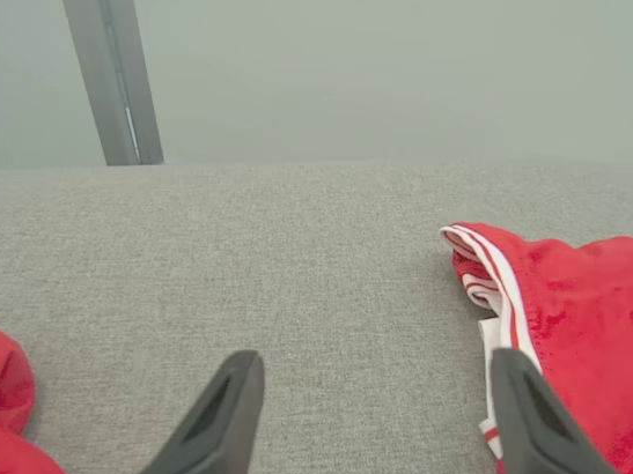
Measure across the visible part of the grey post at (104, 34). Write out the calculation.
Actual size ≈ 7.4 cm
Opposite edges: (73, 40), (138, 28)
Apparent size = √((138 - 73)² + (40 - 28)²) = 66 px
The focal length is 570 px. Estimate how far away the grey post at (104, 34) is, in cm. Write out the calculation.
Distance = focal length × actual size / apparent size = 570 × 7.4 / 66 = 63.9 cm
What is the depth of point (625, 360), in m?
0.217
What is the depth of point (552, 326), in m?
0.238
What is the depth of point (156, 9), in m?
0.633
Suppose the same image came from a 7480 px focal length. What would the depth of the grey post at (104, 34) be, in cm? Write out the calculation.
Distance = focal length × actual size / apparent size = 7480 × 7.4 / 66 = 838.7 cm
